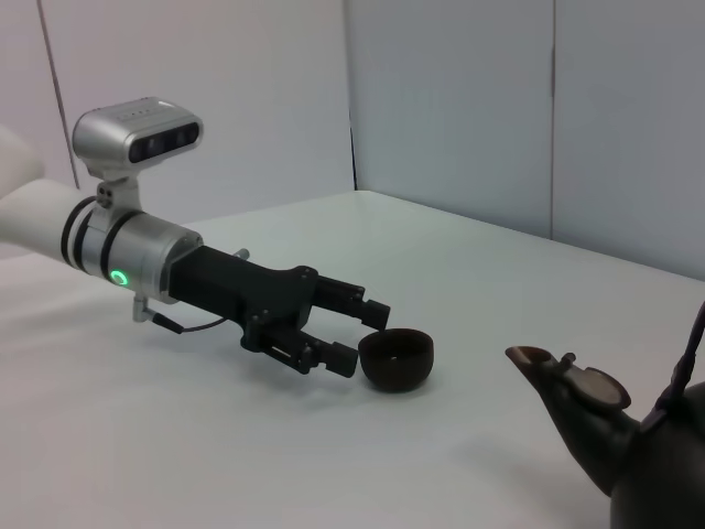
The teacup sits 0.440 meters from the camera.
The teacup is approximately 0.049 meters in width.
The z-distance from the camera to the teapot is 0.221 meters.
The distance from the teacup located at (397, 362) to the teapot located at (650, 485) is 0.231 meters.
